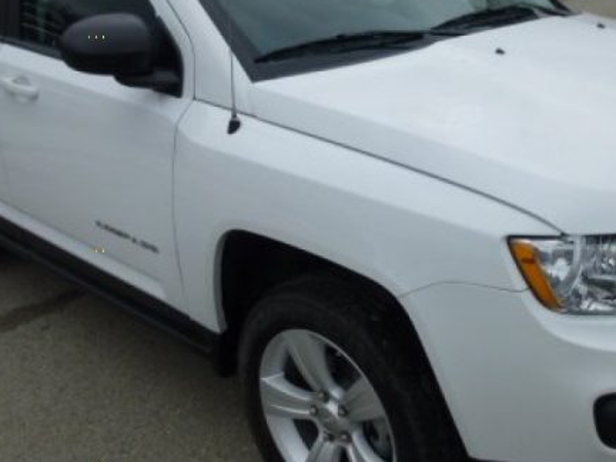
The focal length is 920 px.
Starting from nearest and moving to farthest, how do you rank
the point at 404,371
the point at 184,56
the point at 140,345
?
the point at 404,371, the point at 184,56, the point at 140,345

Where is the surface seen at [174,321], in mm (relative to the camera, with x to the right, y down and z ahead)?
(-425, 289, 3032)

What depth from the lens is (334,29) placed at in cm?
289

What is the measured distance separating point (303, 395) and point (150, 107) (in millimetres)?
979

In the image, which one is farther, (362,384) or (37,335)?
(37,335)

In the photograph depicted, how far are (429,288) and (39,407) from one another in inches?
76.0

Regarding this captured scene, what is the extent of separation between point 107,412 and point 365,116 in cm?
167

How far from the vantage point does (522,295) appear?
1985 millimetres

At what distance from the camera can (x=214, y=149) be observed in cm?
260

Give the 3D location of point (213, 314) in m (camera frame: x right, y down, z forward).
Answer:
(-0.28, 0.25, 2.82)

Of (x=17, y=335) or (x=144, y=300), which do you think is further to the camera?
(x=17, y=335)

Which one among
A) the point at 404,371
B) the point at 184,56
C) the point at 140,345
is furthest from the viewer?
the point at 140,345

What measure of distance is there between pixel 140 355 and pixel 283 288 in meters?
1.42

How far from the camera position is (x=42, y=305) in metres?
4.31

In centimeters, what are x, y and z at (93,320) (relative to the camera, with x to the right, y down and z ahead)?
(-93, 38, 414)

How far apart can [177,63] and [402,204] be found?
996 mm

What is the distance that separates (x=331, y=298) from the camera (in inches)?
94.4

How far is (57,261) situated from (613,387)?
229 centimetres

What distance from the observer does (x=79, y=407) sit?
11.4 ft

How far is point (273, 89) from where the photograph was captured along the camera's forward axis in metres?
2.55

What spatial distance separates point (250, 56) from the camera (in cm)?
268

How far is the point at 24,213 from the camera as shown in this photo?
3711 millimetres

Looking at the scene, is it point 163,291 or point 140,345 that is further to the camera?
point 140,345
